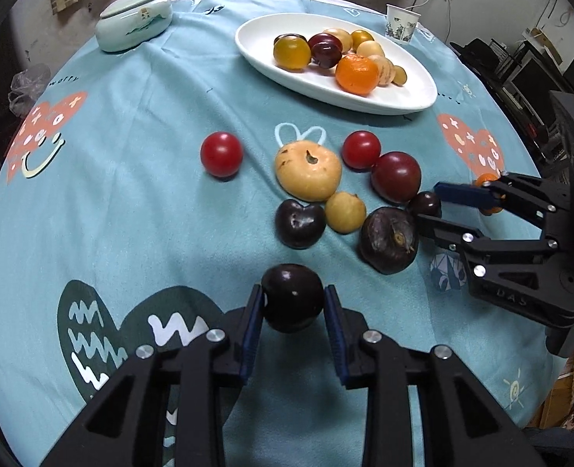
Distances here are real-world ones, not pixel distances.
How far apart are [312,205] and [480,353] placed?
19.8 centimetres

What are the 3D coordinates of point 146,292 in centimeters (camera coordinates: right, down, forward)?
(-8.6, 3.6, 12.5)

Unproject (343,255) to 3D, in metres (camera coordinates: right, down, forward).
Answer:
(0.038, 0.015, 0.155)

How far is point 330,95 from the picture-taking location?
0.17 meters

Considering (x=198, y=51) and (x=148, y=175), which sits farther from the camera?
(x=198, y=51)

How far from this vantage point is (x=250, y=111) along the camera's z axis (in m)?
0.19

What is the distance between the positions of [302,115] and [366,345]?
189 mm

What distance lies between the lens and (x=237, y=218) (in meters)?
0.15

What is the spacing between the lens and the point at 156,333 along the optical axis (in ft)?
0.38

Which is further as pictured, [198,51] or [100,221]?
[198,51]

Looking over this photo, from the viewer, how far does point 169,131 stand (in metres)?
0.17

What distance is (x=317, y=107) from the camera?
7.89 inches

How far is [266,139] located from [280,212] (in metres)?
0.07

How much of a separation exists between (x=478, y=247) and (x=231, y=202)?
6.26 inches

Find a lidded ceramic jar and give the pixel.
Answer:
(133, 16)

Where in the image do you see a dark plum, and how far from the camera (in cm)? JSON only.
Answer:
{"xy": [292, 297], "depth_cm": 10.9}

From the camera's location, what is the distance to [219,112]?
0.18m

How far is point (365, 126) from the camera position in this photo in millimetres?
201

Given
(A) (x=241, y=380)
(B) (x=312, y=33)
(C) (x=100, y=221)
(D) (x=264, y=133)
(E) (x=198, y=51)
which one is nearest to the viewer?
(A) (x=241, y=380)
